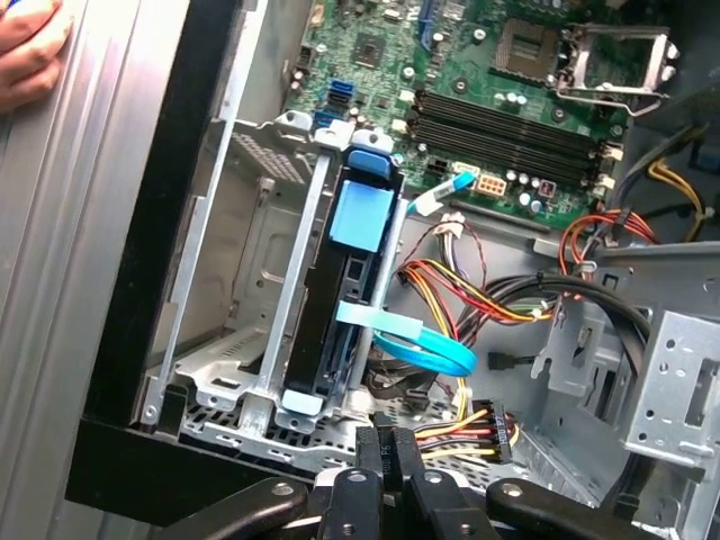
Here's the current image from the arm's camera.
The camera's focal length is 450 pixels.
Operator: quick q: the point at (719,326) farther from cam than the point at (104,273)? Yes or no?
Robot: no
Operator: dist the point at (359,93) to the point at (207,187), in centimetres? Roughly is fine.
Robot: roughly 19 centimetres
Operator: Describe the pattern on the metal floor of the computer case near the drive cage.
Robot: The metal is perforated with many small holes.
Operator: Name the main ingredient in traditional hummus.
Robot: Chickpeas
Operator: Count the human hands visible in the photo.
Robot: One hand
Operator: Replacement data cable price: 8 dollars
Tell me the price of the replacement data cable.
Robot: The replacement data cable costs 8 dollars.
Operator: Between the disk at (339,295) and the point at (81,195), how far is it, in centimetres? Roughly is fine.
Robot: roughly 28 centimetres
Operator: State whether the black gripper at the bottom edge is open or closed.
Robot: The gripper is closed, with its jaws close together.
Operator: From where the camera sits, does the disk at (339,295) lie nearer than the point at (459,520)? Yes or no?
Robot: no
